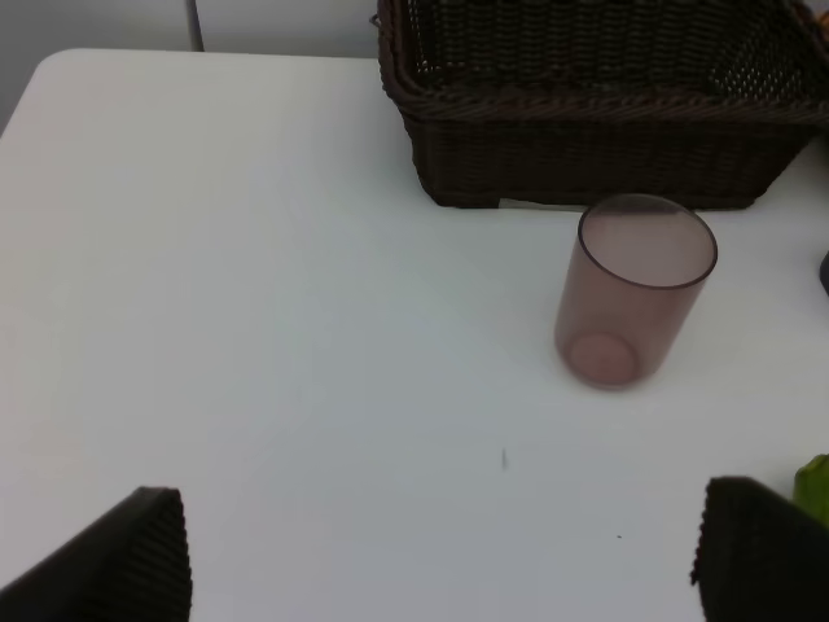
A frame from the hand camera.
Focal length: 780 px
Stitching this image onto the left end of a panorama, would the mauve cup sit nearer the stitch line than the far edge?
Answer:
yes
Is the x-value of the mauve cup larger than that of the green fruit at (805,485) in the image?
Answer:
no
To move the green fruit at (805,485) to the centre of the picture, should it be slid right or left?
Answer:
left
